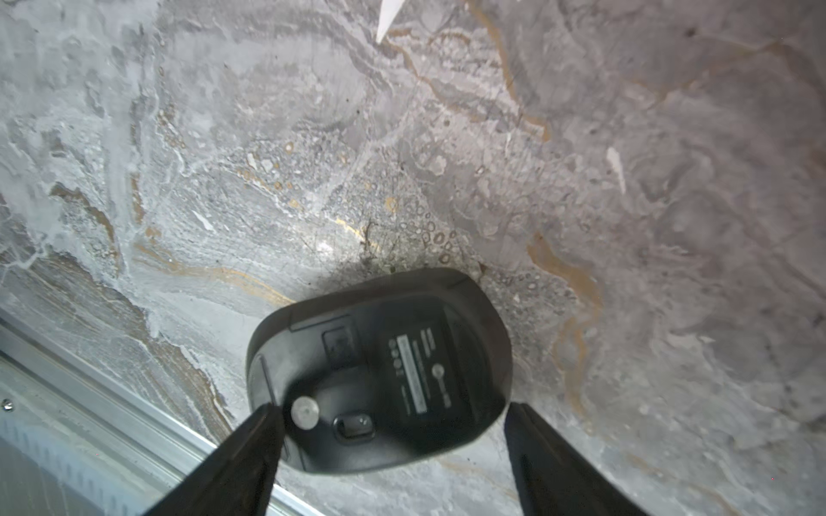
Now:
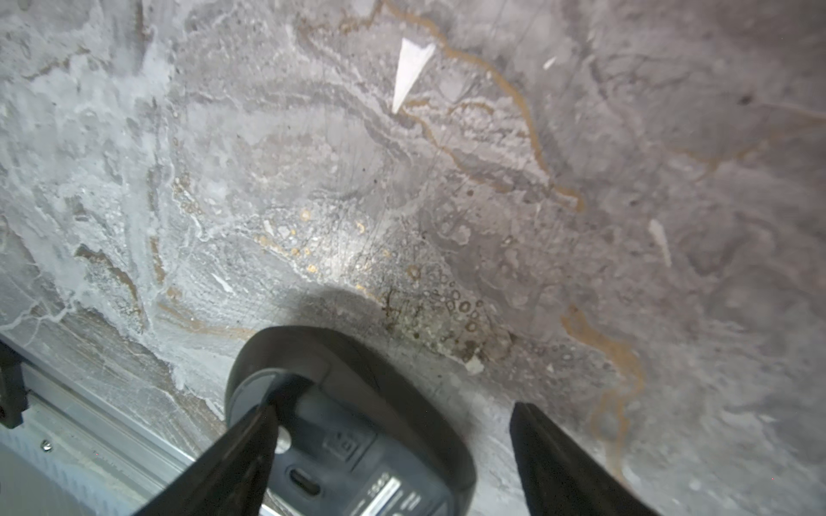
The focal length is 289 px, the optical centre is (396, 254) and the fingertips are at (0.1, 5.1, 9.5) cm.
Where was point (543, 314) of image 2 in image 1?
[511, 244]
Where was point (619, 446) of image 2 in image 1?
[578, 374]
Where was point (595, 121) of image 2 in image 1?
[561, 52]
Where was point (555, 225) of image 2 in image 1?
[523, 154]
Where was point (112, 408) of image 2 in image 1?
[81, 362]
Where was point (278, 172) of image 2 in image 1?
[264, 103]
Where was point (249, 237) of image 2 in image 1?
[232, 171]
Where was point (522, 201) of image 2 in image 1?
[494, 131]
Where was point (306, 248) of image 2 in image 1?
[289, 181]
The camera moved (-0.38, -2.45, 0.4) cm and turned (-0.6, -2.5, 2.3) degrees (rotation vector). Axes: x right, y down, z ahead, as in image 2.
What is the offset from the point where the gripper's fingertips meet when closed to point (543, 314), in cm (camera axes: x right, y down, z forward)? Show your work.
Match in image 1: (511, 244)
Lens distortion: small
Corrected for the turn = (511, 244) rotated by (0.6, 2.5, -2.3) degrees = (525, 236)
Shift in y = 236 − 314 = -78 px
Pixels from centre = 236 − 254 = -18 px
Depth = (focal length × move down − pixels from centre × move ahead) / shift = (289 × (-2.45) − (-18) × 0.4) / (-78) = (-708.05 − (-7.2)) / (-78) = -700.85 / (-78) = 9.0 cm
Right of the camera = (x − centre x) × depth / focal length = (543 − 396) × 9.0 / 289 = 4.6 cm
Down from the camera = (y − centre y) × depth / focal length = (314 − 254) × 9.0 / 289 = 1.9 cm
Offset = (right, down, depth) − fingertips = (4.6, 1.9, 9.0) − (0.1, 5.1, 9.5) = (4.5, -3.2, -0.5) cm
Between the fingers? no
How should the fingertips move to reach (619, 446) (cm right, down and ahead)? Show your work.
Match in image 1: (578, 374)
Lens distortion: small
Corrected for the turn = (578, 374) rotated by (0.6, 2.5, -2.3) degrees = (600, 366)
Shift in y = 366 − 446 = -80 px
Pixels from centre = 366 − 254 = 112 px
Depth = (focal length × move down − pixels from centre × move ahead) / shift = (289 × (-2.45) − 112 × 0.4) / (-80) = (-708.05 − 44.8) / (-80) = -752.85 / (-80) = 9.4 cm
Right of the camera ≈ 7.3 cm
Down from the camera ≈ 5.9 cm
Offset = (right, down, depth) − fingertips = (7.3, 5.9, 9.4) − (0.1, 5.1, 9.5) = (7.2, 0.8, -0.1) cm
Between the fingers? no
